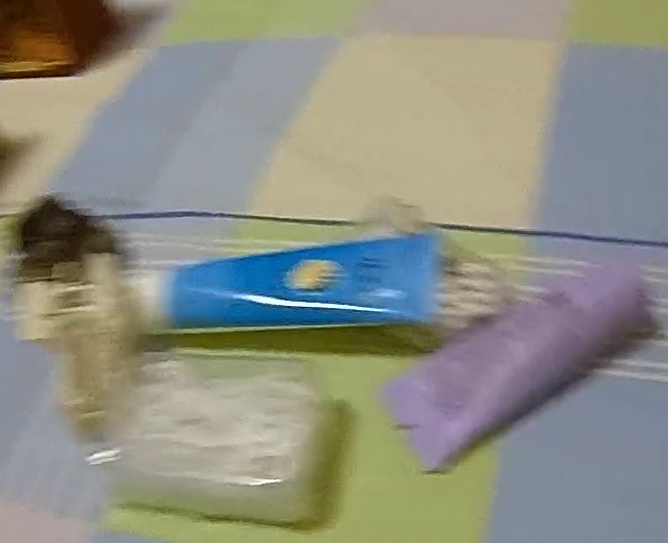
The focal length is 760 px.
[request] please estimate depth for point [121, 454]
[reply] around 273 millimeters
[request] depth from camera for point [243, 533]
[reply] around 265 millimeters
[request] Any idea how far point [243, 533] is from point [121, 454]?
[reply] around 55 millimeters
